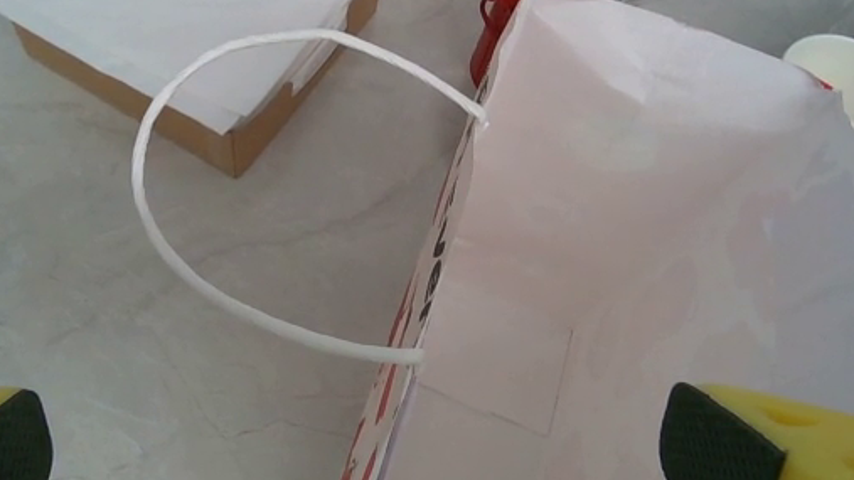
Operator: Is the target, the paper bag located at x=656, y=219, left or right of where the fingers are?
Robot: Right.
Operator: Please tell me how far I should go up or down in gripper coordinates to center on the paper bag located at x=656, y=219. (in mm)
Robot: 81 millimetres down.
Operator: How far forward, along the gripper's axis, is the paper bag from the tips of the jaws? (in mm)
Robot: 196 millimetres.
